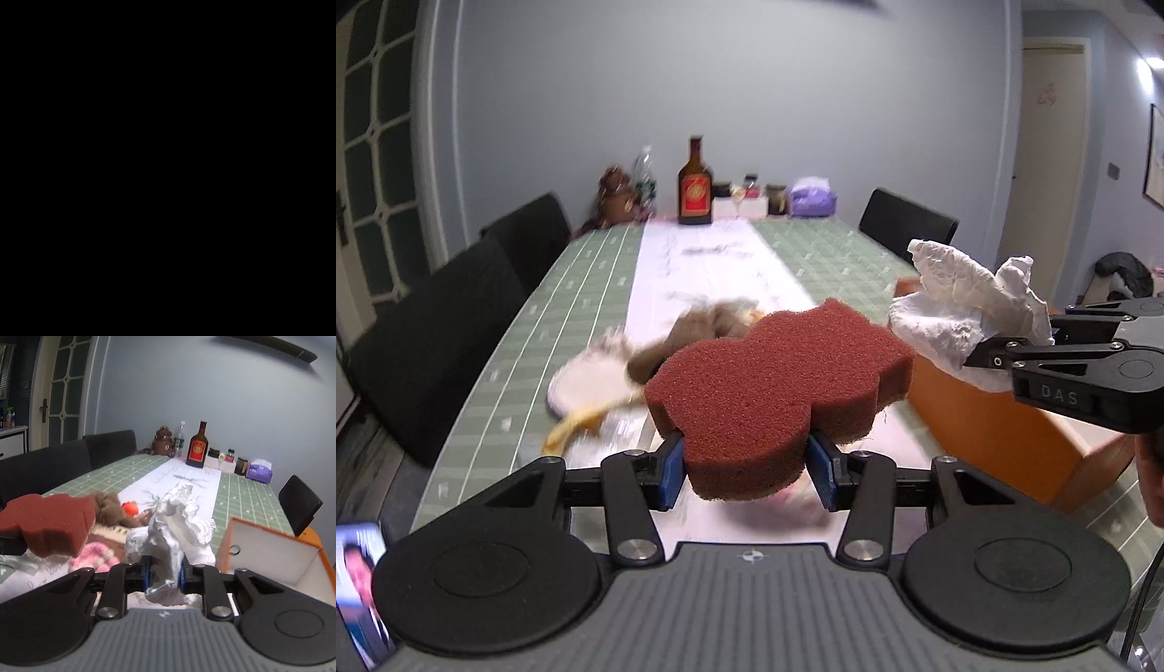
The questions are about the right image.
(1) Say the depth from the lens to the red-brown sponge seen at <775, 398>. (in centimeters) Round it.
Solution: about 15 cm
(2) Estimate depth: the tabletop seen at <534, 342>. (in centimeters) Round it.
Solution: about 49 cm
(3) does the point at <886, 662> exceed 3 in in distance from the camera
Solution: nope
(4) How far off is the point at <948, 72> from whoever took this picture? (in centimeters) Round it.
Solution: about 103 cm
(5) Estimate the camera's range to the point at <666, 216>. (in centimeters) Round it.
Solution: about 113 cm
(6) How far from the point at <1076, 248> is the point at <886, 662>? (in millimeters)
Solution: about 2780 mm
